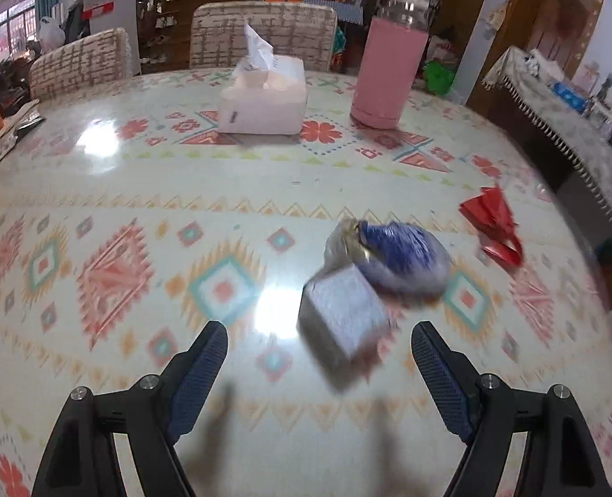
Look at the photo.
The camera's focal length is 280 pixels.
How far away from the viewer does the spot at pixel [246, 134] sit? Report lengths in cm. Digits only.
28.5
need distance the spot at pixel [215, 226] to the spot at pixel [246, 134]
Report lengths in cm. Digits only.
13.5
distance camera the spot at pixel [346, 401]
Report lengths in cm. Digits only.
14.3
Can you tell how far the spot at pixel [474, 376] is from the camera? Report lengths in cm. Digits only.
7.0
